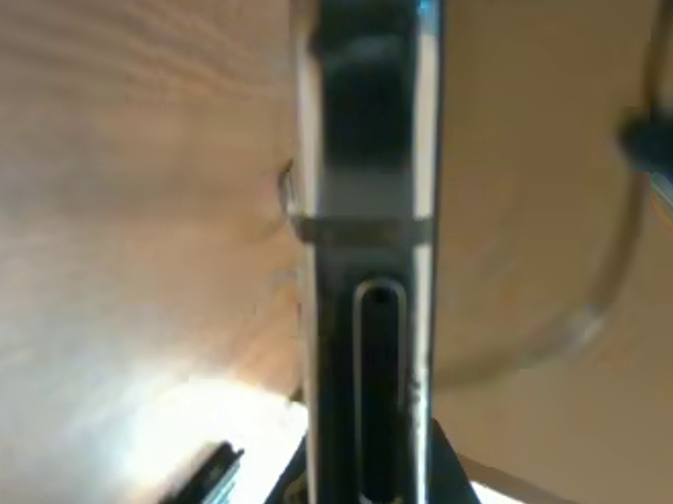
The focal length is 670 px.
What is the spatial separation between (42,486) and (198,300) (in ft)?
0.473

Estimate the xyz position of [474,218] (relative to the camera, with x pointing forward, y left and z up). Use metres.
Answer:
(0.859, -0.182, 0.044)

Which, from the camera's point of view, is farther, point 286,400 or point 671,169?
point 286,400

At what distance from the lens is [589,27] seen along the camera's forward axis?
0.798m

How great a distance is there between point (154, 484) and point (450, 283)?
500 millimetres

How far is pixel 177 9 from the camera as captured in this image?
289mm

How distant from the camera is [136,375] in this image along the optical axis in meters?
0.385

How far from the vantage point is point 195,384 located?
1.606ft

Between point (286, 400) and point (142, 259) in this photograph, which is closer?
point (142, 259)

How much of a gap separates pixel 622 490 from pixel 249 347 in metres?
0.550

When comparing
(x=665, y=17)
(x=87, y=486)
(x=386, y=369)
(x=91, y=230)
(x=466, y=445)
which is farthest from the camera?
(x=466, y=445)

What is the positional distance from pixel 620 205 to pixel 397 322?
0.825 metres

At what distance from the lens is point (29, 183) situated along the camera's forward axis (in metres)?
0.239

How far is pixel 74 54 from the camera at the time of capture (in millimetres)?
237

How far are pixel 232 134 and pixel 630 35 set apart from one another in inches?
24.06

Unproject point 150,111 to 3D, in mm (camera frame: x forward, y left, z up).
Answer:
(298, 81, 62)

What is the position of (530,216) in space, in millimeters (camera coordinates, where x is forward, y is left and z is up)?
(837, -249, 46)

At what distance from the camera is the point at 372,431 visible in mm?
63

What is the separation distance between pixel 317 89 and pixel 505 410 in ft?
2.870

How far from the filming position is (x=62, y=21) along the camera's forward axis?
0.737ft

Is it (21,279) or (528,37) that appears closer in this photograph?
(21,279)

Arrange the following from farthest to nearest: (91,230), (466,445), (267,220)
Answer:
(466,445) → (267,220) → (91,230)

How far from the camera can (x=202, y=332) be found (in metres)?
0.465
